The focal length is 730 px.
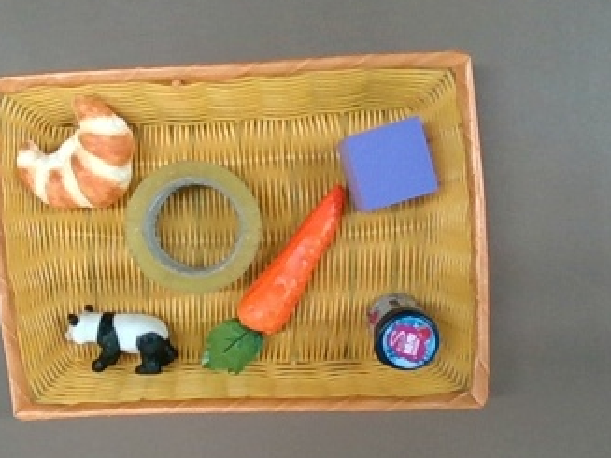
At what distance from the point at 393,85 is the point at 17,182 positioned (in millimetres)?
326

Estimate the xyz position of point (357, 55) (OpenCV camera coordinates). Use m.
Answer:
(0.044, -0.150, 0.648)

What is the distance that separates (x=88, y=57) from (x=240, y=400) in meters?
0.331

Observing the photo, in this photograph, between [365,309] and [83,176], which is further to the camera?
[365,309]

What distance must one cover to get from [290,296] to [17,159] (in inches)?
10.20

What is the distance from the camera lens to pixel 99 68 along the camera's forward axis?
2.104 ft

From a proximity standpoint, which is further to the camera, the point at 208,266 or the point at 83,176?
the point at 208,266

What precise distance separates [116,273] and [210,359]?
0.388 ft

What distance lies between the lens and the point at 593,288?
0.662 m

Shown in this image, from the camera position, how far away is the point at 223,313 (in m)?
0.648

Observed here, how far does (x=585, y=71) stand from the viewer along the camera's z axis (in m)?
0.655

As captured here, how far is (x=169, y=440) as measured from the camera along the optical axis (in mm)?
654

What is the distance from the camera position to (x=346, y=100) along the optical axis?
62.6 centimetres

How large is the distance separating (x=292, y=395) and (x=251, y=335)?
0.062m

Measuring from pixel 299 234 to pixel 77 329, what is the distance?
0.212 m

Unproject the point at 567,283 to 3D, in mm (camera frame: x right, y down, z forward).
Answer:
(230, 49, 661)

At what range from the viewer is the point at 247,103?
0.622 metres

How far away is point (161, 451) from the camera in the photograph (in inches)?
25.73

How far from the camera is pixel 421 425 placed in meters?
0.661

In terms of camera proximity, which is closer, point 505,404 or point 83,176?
point 83,176

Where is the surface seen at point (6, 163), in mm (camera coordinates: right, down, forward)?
(-252, -55, 593)
